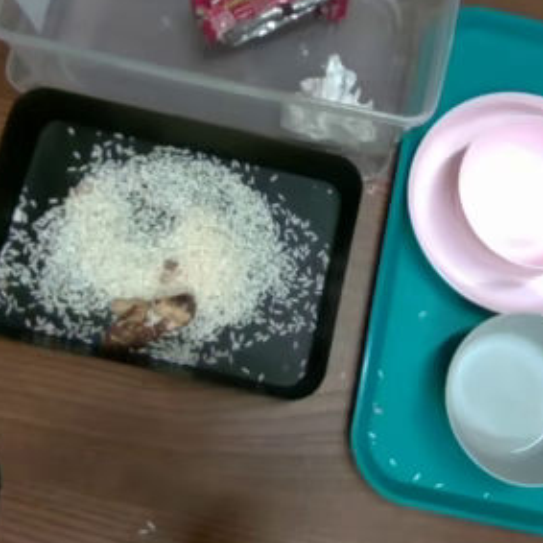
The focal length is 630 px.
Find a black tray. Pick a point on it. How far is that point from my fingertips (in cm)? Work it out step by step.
Where the fingertips would meet: pixel (290, 464), depth ≈ 9.5 cm
Black tray: pixel (58, 123), depth ≈ 49.8 cm
Forward = object depth − fingertip depth = 49.8 − 9.5 = 40.3 cm
Right of the fingertips ≈ -19.0 cm
Down from the fingertips ≈ -13.0 cm
Distance = √(forward² + right² + down²) = √(40.3² + (-19.0)² + (-13.0)²) = 46.4 cm
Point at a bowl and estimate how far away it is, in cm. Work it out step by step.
Location: (528, 388)
Edges: (528, 315), (528, 486)
Size in pixels = 486 − 315 = 171 px
True size ≈ 12.0 cm
Depth = focal length × true size / size in pixels = 630 × 12.0 / 171 = 44.2 cm
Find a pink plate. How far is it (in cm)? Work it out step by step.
Location: (511, 288)
Edges: (520, 94), (520, 311)
Size in pixels = 311 − 94 = 217 px
True size ≈ 17.8 cm
Depth = focal length × true size / size in pixels = 630 × 17.8 / 217 = 51.7 cm
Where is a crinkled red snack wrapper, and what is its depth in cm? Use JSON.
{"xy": [254, 10], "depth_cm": 48.5}
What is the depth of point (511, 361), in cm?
48.2
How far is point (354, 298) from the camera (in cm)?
49.1
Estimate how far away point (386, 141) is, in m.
0.466
